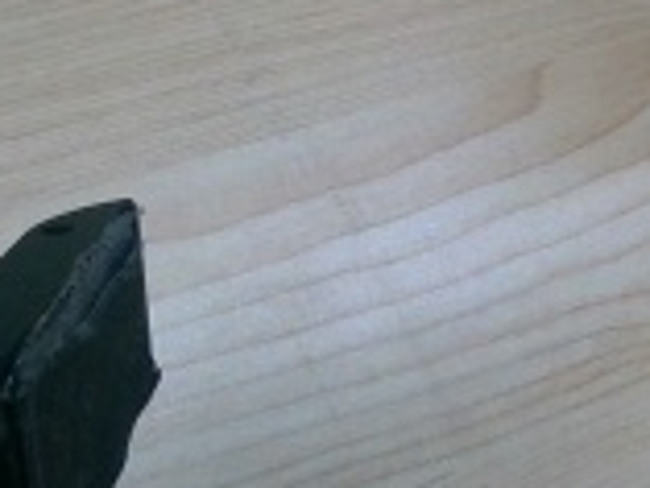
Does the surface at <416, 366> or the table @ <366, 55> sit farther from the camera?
table @ <366, 55>
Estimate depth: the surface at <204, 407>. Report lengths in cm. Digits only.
16.9
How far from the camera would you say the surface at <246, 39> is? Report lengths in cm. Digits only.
22.2
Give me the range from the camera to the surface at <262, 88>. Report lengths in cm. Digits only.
21.4
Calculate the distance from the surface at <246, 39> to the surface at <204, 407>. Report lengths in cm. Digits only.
9.6
